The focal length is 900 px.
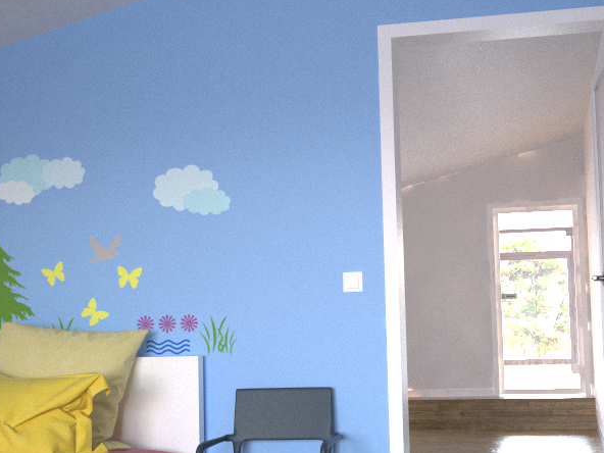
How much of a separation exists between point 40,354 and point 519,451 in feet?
17.0

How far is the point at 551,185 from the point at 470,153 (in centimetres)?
122

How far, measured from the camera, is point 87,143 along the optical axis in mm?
4005

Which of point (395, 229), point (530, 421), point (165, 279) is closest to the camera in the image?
point (395, 229)

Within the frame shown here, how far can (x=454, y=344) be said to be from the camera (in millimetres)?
9919

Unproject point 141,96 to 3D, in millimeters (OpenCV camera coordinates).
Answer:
(-682, -555, 3955)

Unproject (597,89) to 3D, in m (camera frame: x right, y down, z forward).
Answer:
(1.41, -0.66, 4.23)

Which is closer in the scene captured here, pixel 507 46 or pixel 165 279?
pixel 165 279

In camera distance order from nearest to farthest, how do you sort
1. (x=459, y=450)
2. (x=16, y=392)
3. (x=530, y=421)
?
(x=16, y=392)
(x=459, y=450)
(x=530, y=421)

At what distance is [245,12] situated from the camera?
386 cm

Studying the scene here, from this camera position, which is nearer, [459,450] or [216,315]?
[216,315]

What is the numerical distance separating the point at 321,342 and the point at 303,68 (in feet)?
3.70

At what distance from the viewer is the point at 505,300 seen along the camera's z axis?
985 centimetres

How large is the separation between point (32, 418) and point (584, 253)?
24.8 ft

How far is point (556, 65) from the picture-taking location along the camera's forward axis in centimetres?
663

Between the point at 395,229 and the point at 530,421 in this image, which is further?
the point at 530,421

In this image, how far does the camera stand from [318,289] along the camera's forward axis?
3.67 m

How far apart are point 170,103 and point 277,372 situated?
1.23m

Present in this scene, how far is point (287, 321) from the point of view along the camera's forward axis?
145 inches

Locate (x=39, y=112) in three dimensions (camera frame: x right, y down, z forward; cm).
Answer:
(-114, -49, 408)

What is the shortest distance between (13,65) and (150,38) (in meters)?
0.65

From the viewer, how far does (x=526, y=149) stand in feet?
31.9

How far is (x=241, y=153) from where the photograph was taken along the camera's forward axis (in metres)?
3.81
